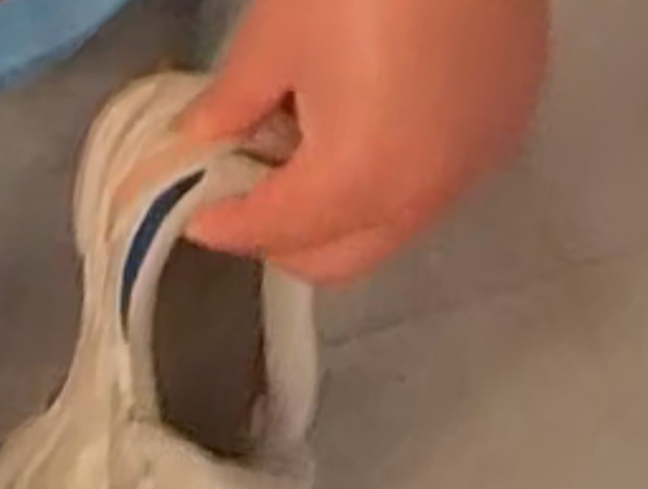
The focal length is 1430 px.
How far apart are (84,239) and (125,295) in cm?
5.3

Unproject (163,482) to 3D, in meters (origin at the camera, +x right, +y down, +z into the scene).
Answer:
(-0.048, 0.071, 0.426)

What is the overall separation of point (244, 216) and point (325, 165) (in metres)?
0.044

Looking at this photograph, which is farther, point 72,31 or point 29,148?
point 29,148

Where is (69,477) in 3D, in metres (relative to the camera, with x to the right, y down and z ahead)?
(-0.085, 0.078, 0.476)

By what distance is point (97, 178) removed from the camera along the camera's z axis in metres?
0.492

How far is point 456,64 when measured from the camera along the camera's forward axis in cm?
38.7

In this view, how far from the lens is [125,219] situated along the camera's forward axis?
0.478m

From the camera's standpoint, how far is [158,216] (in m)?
0.446

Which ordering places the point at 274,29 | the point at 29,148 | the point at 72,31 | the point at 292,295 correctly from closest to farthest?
the point at 274,29, the point at 292,295, the point at 72,31, the point at 29,148

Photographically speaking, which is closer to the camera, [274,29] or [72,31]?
[274,29]

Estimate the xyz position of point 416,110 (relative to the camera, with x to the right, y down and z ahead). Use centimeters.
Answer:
(2.5, -3.6, 38.7)

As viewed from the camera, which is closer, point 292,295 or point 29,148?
point 292,295

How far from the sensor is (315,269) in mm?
443

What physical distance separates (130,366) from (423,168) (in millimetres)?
112

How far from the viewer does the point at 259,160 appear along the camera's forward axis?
42.8 cm

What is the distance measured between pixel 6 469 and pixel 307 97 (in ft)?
0.638

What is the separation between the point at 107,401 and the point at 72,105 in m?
0.255

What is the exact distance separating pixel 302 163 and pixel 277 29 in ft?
0.144

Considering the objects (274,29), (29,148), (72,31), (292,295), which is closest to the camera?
(274,29)

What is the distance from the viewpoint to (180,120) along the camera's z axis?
1.533 ft

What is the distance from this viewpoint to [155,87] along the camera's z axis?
48.5cm

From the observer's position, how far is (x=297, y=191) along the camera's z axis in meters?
0.406
